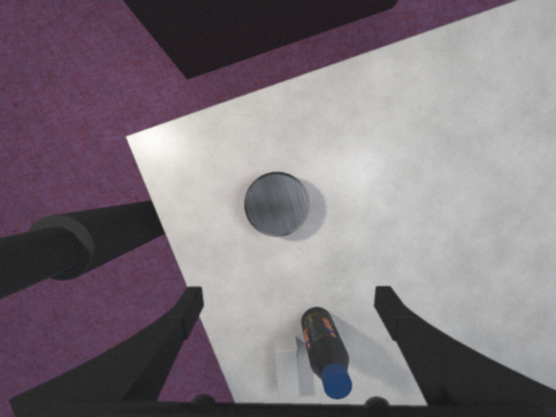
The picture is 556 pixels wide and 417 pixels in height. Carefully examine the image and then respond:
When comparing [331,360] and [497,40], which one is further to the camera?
[497,40]

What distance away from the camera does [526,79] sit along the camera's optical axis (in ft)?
1.080

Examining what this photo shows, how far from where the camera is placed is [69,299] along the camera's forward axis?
1007 millimetres

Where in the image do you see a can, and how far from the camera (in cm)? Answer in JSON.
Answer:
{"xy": [276, 204], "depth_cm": 30.1}

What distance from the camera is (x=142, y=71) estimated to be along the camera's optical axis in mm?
917

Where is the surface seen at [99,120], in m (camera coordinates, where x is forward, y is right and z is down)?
(0.931, -0.702, -0.347)

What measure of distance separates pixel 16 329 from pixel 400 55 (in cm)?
163.0

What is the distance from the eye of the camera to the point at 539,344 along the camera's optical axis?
0.375 m

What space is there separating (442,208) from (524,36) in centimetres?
25.4

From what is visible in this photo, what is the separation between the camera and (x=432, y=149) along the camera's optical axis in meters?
0.336

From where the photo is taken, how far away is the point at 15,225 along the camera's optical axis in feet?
3.167

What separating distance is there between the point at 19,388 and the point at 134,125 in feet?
4.143

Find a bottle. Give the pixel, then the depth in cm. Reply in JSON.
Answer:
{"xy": [327, 352], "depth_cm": 26.8}

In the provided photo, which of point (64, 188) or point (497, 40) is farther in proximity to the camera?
point (64, 188)

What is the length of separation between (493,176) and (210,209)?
0.409 meters

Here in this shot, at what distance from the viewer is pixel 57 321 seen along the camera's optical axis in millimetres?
1015

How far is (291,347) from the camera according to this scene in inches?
13.18

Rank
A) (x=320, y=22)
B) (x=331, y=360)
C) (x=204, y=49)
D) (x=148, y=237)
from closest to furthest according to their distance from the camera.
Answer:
(x=331, y=360), (x=148, y=237), (x=204, y=49), (x=320, y=22)

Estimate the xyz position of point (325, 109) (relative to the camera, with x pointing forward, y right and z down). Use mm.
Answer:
(325, 65, -135)
